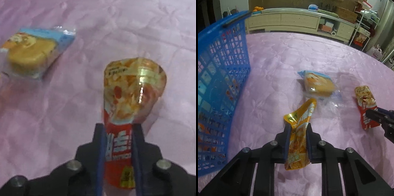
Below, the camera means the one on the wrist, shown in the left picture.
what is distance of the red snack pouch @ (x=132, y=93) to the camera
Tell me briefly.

5.0 in from the camera.

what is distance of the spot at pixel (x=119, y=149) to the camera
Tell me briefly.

4.6 in from the camera.

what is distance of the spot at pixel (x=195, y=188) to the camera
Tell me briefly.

2.6 in from the camera.

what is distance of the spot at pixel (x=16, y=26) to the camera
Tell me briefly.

9.1 in from the camera.

